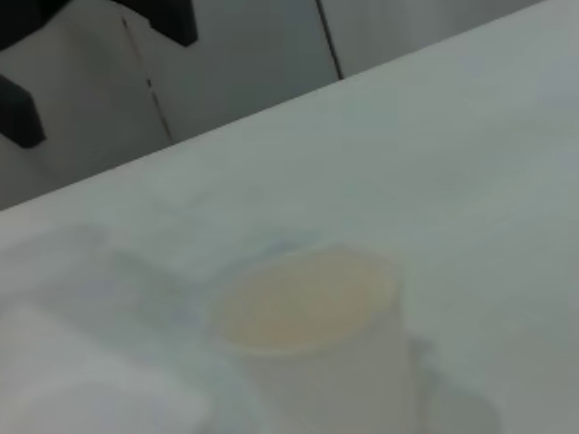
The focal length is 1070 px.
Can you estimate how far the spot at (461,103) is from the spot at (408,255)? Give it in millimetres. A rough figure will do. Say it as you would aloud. One hundred ninety-nine millimetres.
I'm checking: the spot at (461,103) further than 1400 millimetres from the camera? Nope.
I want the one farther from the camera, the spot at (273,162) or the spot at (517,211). The spot at (273,162).
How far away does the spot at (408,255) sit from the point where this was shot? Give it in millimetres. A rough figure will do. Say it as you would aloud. Five hundred sixty-seven millimetres.
